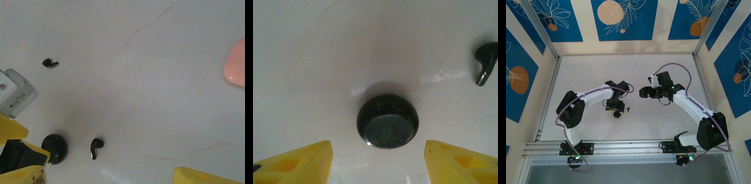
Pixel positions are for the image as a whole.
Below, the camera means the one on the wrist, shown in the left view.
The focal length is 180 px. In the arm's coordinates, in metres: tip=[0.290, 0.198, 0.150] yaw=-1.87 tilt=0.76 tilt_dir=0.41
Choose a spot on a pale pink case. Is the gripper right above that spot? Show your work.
Pale pink case: pixel (241, 61)
Where the gripper would land: (169, 148)
Gap right in the image ≈ 0.070 m
Gap up in the image ≈ 0.083 m
Image right, in the arm's axes = (cos(yaw), sin(yaw)) = (cos(-1.87), sin(-1.87)) = (-0.295, -0.956)
Image up, in the arm's axes = (-sin(yaw), cos(yaw)) = (0.956, -0.295)
Move = gap right * image right + gap up * image up = 0.070 * (-0.295, -0.956) + 0.083 * (0.956, -0.295) = (0.059, -0.091) m
Target = tip + move = (0.290, 0.198) + (0.059, -0.091) = (0.349, 0.107) m
Length of the move = sqrt(0.059^2 + (-0.091)^2) = 0.108 m
Lined up (within 0.02 m)? 0.108 >= 0.02, so no
